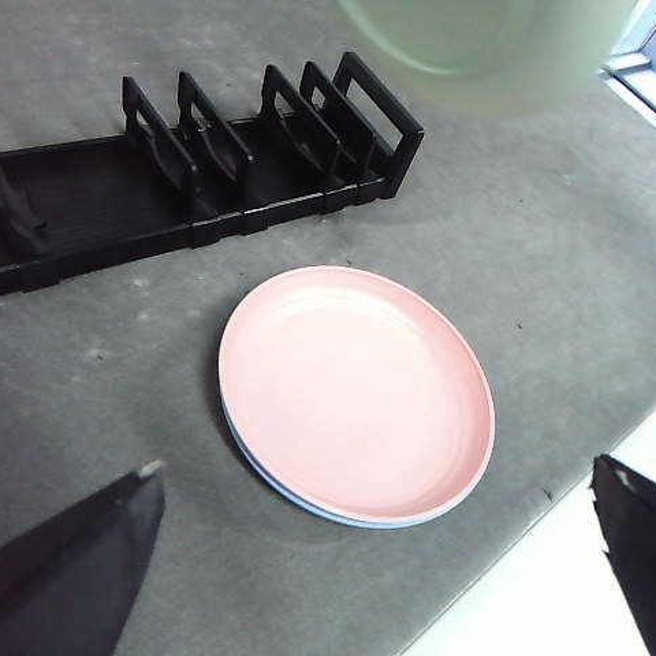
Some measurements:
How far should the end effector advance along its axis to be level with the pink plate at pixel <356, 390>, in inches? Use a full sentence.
The pink plate at pixel <356, 390> lies ahead of the gripper tips, along the gripper axis, by 12.1 inches.
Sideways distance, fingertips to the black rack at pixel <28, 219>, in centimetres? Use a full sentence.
The left-right offset of the black rack at pixel <28, 219> with respect to the end effector is 24.8 centimetres left.
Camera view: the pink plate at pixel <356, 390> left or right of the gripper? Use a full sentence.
To line up with the pink plate at pixel <356, 390>, the gripper must shift left.
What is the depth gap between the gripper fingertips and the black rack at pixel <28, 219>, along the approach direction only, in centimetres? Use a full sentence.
In the pointing direction, the distance still to close between the jaws and the black rack at pixel <28, 219> is 33.2 centimetres.
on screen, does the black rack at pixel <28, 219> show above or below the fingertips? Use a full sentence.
In the shot, the black rack at pixel <28, 219> is above the fingertips.
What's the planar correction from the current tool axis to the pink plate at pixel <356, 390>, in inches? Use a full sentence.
To line the gripper up with the pink plate at pixel <356, 390> in its own frame, it should move 0.7 inches left and 5.2 inches down.
